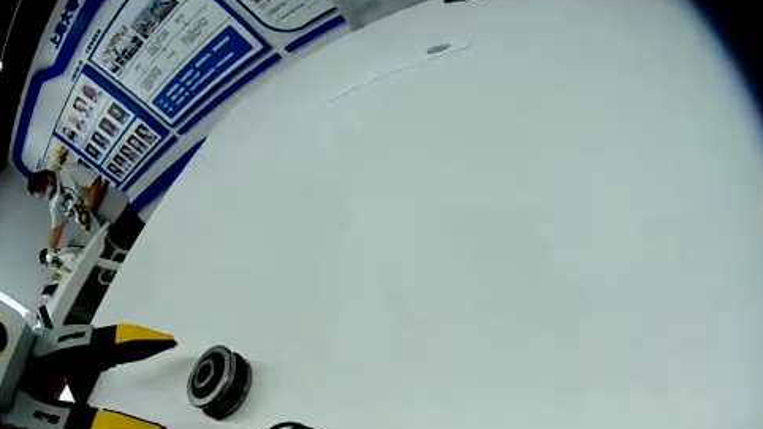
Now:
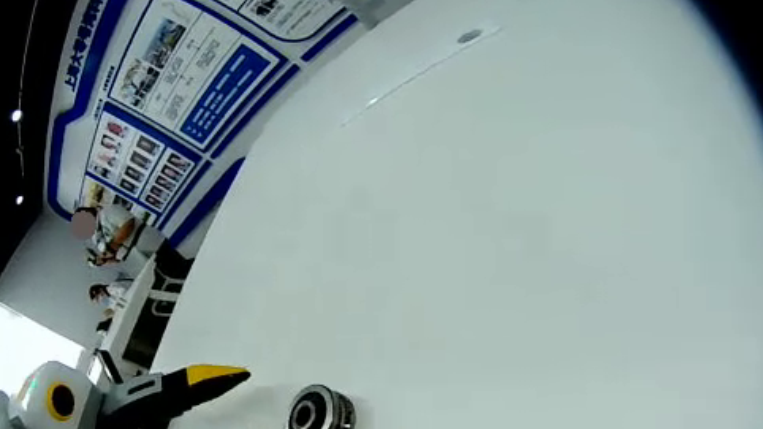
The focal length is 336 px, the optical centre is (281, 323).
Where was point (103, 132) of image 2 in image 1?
[77, 94]
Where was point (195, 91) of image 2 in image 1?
[174, 65]
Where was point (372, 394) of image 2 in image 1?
[269, 360]
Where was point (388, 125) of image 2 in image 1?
[338, 121]
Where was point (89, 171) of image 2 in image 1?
[57, 132]
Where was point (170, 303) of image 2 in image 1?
[114, 272]
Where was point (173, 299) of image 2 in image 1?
[116, 269]
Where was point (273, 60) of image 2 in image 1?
[256, 46]
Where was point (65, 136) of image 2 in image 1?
[40, 94]
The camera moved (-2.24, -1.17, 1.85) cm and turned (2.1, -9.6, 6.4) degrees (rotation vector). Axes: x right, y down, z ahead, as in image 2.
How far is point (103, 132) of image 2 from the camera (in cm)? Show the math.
In image 1: (77, 94)
Lens distortion: too large to triangulate
Depth by eye ≈ 240.5 cm
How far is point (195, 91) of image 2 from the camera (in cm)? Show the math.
In image 1: (174, 65)
Lens distortion: too large to triangulate
Depth by eye ≈ 199.2 cm
